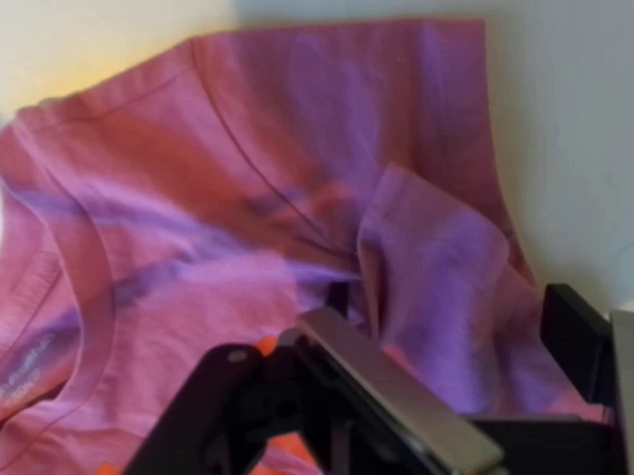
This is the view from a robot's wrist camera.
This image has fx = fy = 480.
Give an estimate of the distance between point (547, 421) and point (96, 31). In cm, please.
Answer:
The distance is about 15.3 cm.
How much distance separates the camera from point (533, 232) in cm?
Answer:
17.5 cm.
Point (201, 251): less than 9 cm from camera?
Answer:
No.
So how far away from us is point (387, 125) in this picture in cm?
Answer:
Maybe 15.4 cm.
